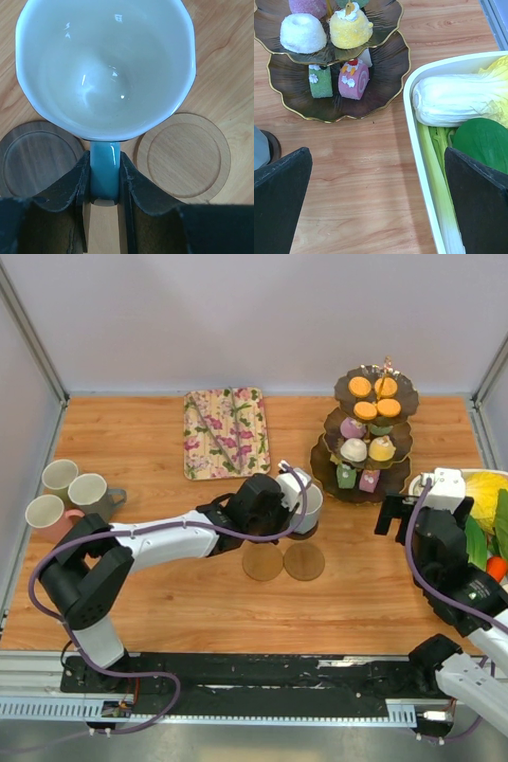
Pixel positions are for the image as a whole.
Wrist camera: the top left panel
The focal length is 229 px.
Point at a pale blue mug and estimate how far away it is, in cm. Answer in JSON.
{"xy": [105, 63], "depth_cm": 13.9}
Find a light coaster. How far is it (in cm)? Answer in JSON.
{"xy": [184, 156], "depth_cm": 21.9}
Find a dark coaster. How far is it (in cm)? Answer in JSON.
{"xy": [34, 164], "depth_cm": 21.3}
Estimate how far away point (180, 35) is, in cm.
10.6
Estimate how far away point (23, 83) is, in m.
0.101
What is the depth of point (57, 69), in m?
0.123
